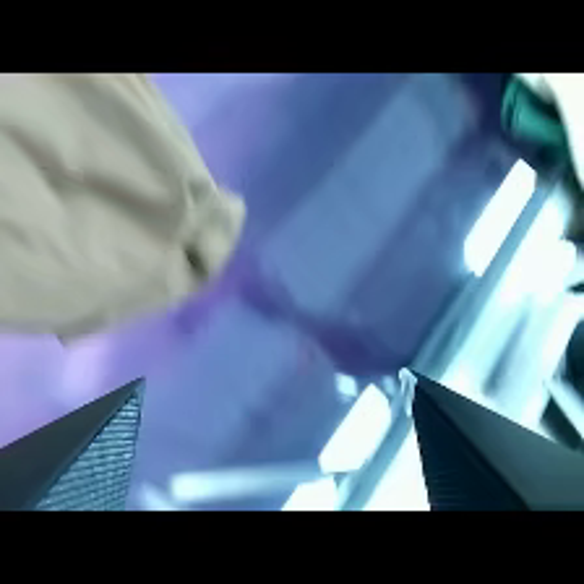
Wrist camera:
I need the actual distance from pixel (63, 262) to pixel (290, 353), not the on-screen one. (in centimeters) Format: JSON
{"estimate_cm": 18.1}

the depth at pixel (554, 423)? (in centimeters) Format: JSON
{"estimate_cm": 64.1}

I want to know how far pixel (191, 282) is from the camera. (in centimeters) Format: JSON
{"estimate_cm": 42.1}

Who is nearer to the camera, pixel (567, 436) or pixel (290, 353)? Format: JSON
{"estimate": "pixel (290, 353)"}

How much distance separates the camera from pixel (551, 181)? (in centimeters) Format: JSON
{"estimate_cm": 68.0}

